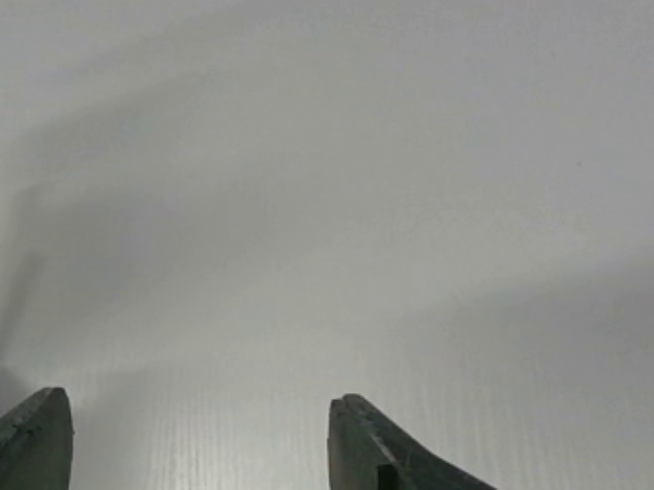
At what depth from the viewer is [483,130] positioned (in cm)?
36.9

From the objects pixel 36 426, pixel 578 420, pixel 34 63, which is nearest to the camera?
pixel 36 426

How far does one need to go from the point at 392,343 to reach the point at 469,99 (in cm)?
12.7

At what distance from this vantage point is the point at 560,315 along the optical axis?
318 mm

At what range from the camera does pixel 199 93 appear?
1.383 ft

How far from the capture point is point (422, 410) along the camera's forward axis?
0.310m

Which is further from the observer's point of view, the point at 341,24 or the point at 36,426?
the point at 341,24

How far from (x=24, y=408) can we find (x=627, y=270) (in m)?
0.259

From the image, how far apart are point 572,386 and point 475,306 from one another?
4.9 cm

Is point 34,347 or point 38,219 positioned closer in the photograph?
point 34,347

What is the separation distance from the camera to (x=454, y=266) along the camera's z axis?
0.338 metres

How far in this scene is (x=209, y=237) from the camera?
0.374 metres

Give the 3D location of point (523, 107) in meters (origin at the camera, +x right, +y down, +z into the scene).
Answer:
(0.087, -0.061, 0.370)

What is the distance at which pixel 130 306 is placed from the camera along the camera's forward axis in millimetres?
364

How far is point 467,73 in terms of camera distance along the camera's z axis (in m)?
0.387

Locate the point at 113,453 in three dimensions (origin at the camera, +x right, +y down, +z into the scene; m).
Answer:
(-0.094, 0.092, 0.328)

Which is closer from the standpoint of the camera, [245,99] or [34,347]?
[34,347]

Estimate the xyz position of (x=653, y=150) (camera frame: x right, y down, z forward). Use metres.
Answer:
(0.134, -0.038, 0.345)

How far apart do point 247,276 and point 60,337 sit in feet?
0.322

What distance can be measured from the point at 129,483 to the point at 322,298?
0.383 feet

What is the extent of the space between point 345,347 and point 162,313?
0.090m

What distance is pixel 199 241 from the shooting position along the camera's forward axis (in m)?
0.374

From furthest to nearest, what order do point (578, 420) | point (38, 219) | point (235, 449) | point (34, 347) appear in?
point (38, 219), point (34, 347), point (235, 449), point (578, 420)
